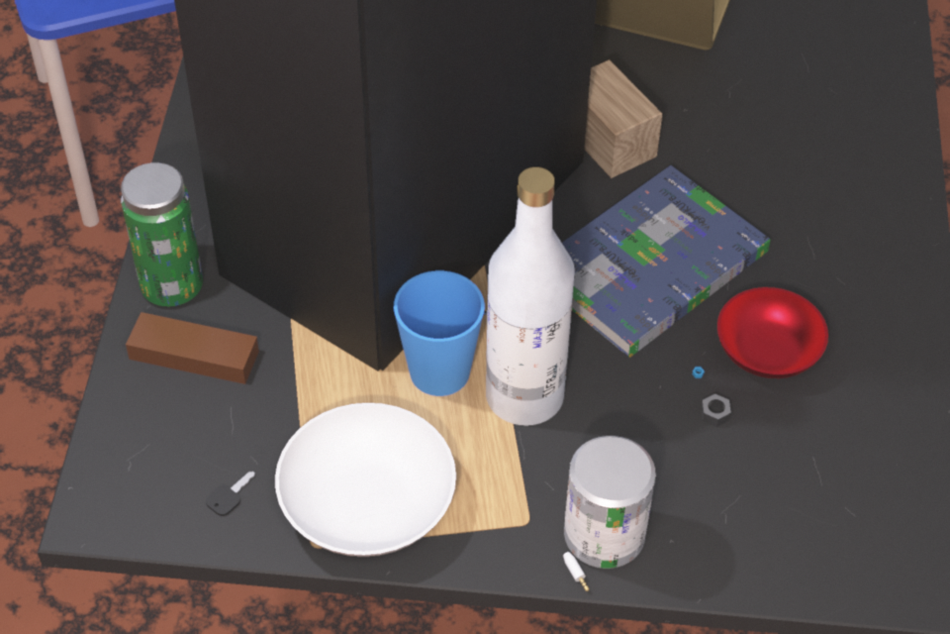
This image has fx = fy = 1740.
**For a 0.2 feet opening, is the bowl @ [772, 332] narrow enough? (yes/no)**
No.

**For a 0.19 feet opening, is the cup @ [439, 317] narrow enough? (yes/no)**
No.

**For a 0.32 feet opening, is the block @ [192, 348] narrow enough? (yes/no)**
Yes.

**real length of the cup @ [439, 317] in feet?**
0.4 feet.

